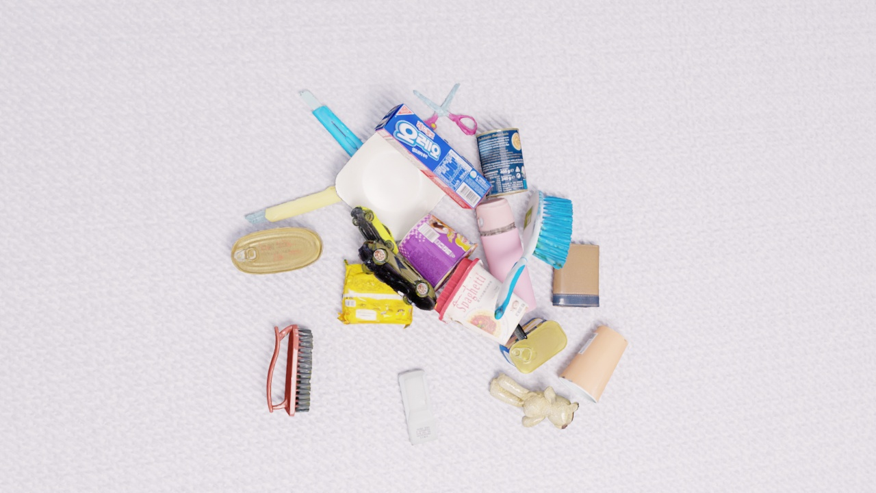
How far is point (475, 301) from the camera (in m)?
0.956
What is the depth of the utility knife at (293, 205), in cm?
106.3
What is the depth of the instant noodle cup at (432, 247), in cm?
105.6
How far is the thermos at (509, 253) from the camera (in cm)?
108.8
